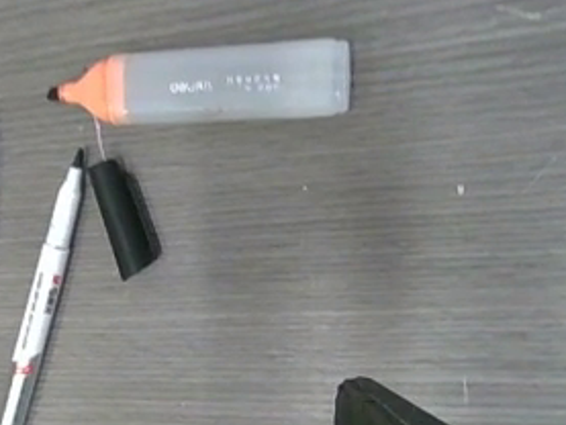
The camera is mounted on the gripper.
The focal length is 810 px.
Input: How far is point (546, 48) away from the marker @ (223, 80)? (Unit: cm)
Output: 9.5 centimeters
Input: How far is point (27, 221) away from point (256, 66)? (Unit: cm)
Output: 10.4 centimeters
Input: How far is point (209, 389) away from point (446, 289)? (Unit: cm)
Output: 8.7 centimeters
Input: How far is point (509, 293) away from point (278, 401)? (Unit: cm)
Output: 8.2 centimeters
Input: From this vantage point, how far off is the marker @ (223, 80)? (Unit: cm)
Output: 26.0 centimeters
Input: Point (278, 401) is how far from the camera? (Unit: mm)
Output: 276 millimeters
